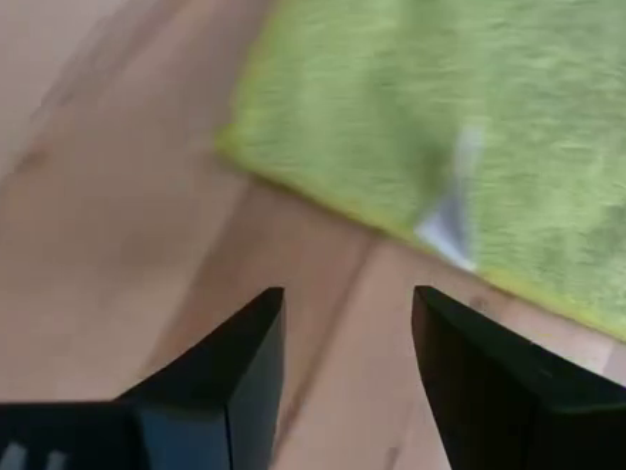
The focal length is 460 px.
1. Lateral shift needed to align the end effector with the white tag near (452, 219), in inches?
1.3 inches to the right
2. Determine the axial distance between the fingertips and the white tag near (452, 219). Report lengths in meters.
around 0.033 meters
